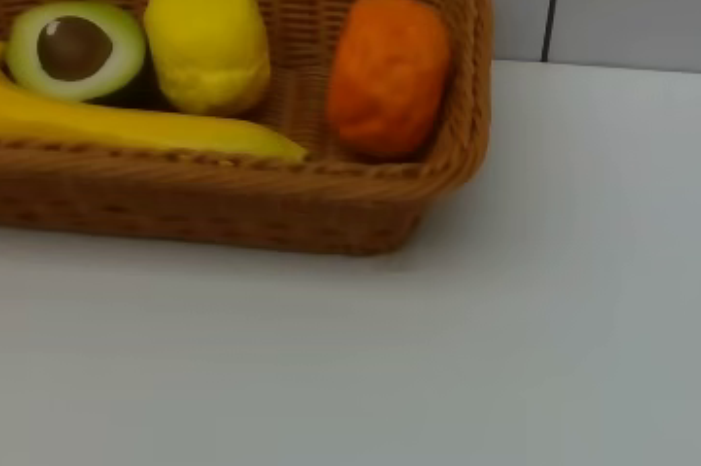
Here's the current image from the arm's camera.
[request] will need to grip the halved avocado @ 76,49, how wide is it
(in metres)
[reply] 0.070
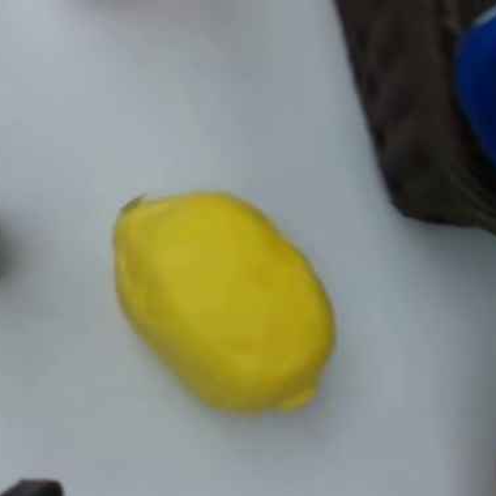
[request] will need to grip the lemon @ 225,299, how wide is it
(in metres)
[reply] 0.057
